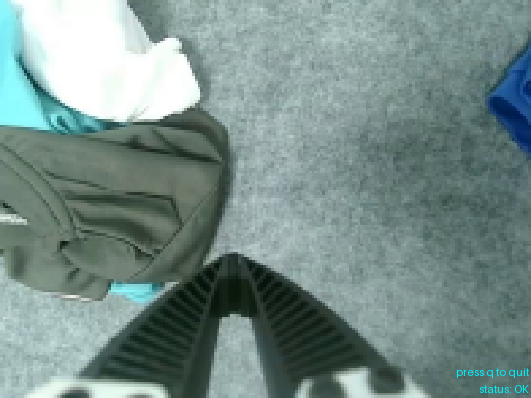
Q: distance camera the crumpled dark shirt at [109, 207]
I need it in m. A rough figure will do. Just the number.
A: 0.21
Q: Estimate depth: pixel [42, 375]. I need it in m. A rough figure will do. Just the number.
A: 0.26
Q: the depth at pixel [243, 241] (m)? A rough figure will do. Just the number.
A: 0.25
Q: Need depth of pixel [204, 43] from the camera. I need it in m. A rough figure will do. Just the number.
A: 0.25
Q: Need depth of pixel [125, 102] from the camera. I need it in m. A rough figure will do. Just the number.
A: 0.22
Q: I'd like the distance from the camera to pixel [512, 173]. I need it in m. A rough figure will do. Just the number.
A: 0.23
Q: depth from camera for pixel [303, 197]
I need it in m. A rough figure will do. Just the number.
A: 0.24
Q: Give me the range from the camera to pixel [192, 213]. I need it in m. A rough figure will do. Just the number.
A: 0.23
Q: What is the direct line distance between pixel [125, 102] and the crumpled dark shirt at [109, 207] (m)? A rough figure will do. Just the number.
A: 0.06
